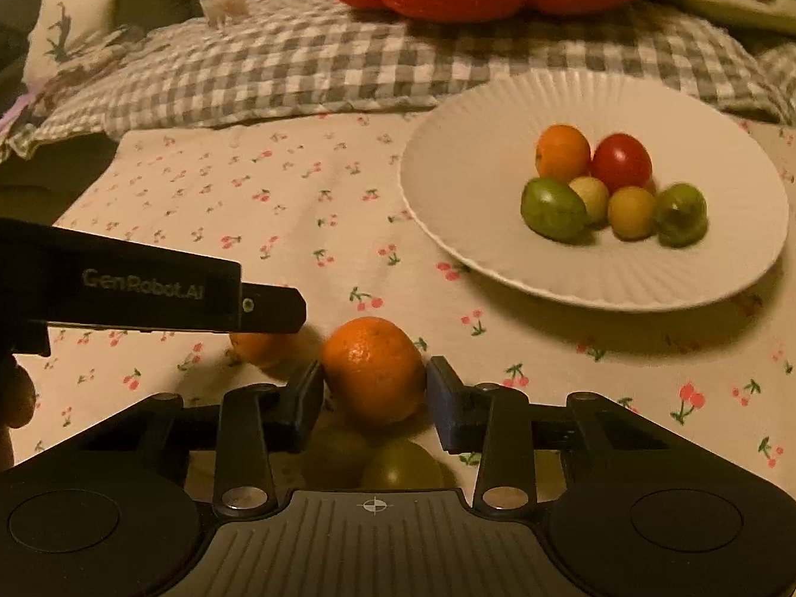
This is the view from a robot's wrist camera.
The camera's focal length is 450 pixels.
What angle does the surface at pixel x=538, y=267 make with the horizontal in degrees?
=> 30 degrees.
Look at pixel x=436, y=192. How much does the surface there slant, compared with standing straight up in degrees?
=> 59 degrees.
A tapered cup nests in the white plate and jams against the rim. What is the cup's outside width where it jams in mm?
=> 196 millimetres.
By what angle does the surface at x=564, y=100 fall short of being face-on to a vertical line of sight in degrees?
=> 30 degrees.
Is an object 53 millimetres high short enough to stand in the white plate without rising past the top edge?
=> Nope.
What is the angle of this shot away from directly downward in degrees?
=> 42 degrees.
